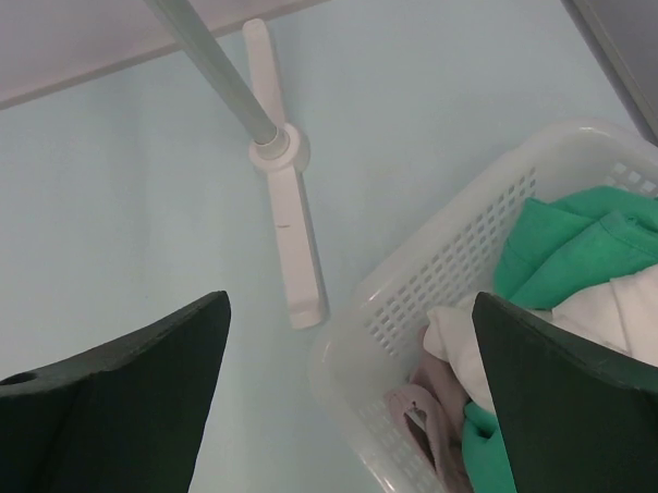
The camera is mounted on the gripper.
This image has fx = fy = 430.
* **axial distance tip to the green garment at 596,235:** 7.6 centimeters.
* **left or right from the gripper to the green garment at 596,235:** Right.
* **the white basket at 364,353 offset from the gripper tips along pointing direction:** 4.6 centimeters.
